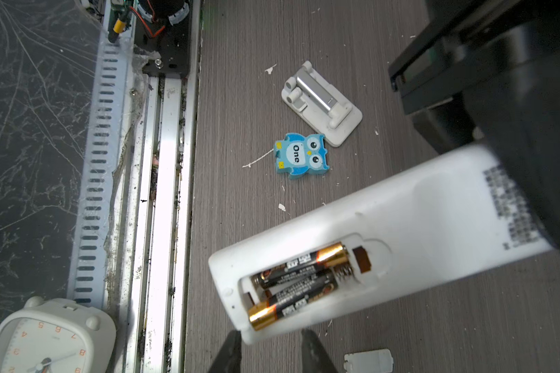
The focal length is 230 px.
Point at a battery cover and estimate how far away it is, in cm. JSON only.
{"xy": [369, 363], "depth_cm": 29.0}
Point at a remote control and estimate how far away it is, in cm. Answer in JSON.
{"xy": [405, 229], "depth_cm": 9.6}
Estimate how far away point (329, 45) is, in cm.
36.0
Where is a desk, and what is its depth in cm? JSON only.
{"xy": [459, 340], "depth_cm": 30.9}
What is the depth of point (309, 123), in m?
0.326
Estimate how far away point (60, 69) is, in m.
0.302
